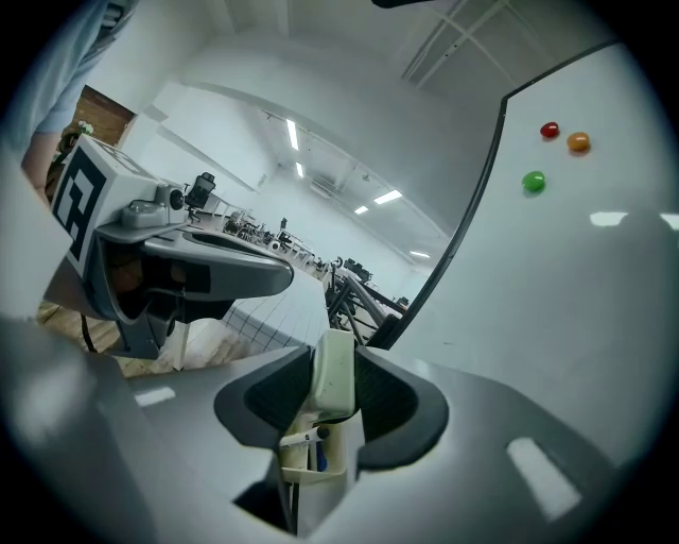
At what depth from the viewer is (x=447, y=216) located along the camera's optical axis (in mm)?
1626

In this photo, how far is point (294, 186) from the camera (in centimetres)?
524.9

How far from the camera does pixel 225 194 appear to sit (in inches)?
162.31

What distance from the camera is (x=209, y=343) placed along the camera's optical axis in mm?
1061

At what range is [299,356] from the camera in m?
0.086

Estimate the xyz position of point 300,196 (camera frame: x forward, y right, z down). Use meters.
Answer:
(5.313, -1.295, -2.565)

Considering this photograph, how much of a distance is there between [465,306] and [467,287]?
0.022 metres

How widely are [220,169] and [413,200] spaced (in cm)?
466.0

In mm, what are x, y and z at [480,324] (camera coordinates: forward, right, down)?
(112, 128, 50)

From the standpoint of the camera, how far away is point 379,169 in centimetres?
152.5

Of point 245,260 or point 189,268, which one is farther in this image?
point 245,260

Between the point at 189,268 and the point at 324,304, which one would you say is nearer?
the point at 189,268

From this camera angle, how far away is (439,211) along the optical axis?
1.612 m

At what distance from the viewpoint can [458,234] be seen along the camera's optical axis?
0.629 feet

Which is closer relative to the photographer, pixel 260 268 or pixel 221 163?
pixel 260 268

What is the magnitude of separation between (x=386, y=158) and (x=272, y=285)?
1.792 m

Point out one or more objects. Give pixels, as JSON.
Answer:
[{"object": "cream eraser", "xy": [334, 371]}, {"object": "whiteboard box", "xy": [316, 463]}]

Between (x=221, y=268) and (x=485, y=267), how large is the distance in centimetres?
22.9
